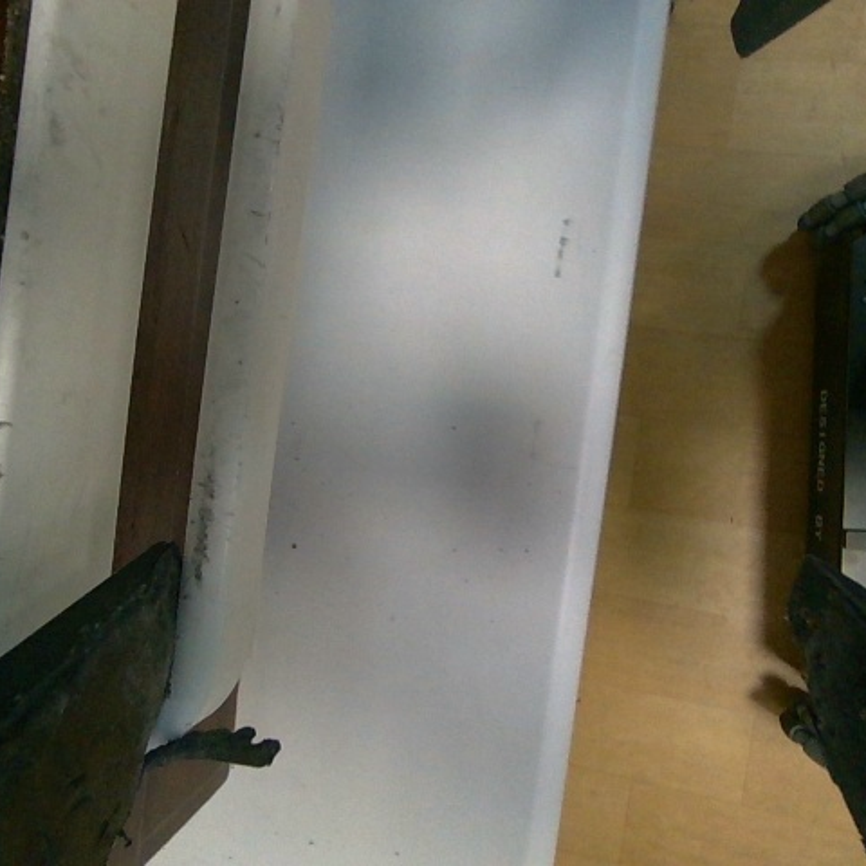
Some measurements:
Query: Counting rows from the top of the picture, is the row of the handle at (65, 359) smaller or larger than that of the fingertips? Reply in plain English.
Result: The row number is smaller for the handle at (65, 359).
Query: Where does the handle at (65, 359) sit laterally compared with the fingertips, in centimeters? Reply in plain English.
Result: The horizontal offset in the image from the tool tip to the handle at (65, 359) is 5.9 centimeters to the left.
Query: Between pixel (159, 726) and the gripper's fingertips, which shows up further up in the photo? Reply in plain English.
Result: In the photo, the gripper's fingertips appear further up.
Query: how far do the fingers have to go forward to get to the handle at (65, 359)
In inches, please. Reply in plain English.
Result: Projected onto the approach axis, the distance from the fingertips to the handle at (65, 359) comes to 0.5 inches.
